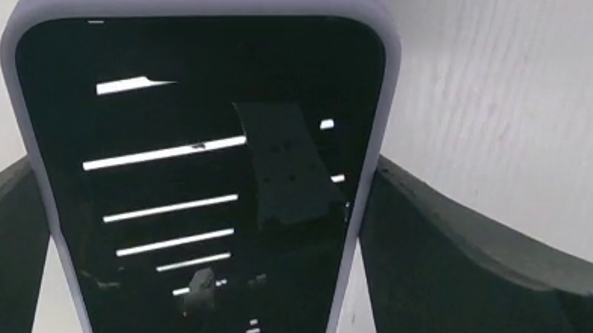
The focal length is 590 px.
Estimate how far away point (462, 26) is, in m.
0.186
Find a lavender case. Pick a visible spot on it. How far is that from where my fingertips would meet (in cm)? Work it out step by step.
Where the fingertips would meet: at (205, 163), depth ≈ 14.9 cm
Lavender case: at (199, 220), depth ≈ 13.8 cm
Ahead = object depth − fingertip depth = 13.8 − 14.9 = -1.1 cm
Right of the fingertips ≈ -0.1 cm
Down from the fingertips ≈ 1.2 cm
Straight-line distance = √(ahead² + right² + down²) = √((-1.1)² + (-0.1)² + 1.2²) = 1.6 cm
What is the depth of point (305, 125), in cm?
12.0
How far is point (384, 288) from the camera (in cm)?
12.0
